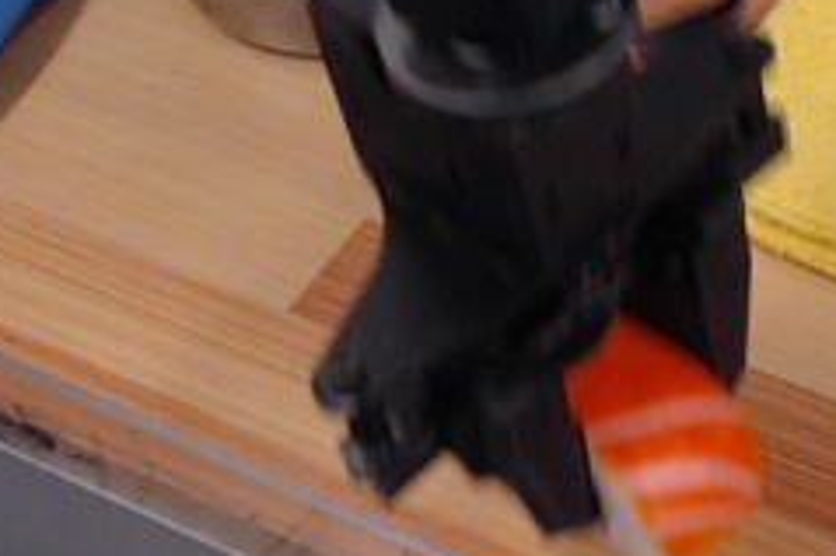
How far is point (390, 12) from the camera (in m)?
0.325
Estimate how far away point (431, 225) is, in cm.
35.5
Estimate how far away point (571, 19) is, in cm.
31.3
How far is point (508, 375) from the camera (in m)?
0.350
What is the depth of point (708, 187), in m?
0.372
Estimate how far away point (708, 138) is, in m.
0.375
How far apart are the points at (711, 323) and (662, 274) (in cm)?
1.3
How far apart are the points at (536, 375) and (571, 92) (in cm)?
6.2
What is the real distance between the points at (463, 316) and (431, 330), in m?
0.005
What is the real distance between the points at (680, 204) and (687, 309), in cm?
2.6
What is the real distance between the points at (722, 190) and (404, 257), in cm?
5.8
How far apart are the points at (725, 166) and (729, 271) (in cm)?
2.0
